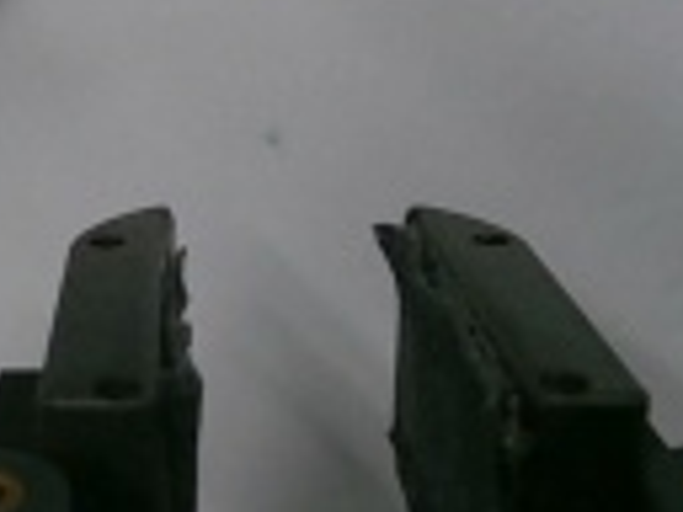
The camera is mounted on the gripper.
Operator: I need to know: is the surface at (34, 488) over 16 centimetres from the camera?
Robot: Nope.
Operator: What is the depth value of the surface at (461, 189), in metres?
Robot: 0.137 metres.
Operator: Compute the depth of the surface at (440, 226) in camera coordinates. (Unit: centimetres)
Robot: 9.9 centimetres.
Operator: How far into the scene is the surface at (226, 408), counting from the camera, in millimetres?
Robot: 129 millimetres.
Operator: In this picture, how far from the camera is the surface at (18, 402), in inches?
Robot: 3.3 inches.
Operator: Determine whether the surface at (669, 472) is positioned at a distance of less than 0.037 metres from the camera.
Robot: Nope.
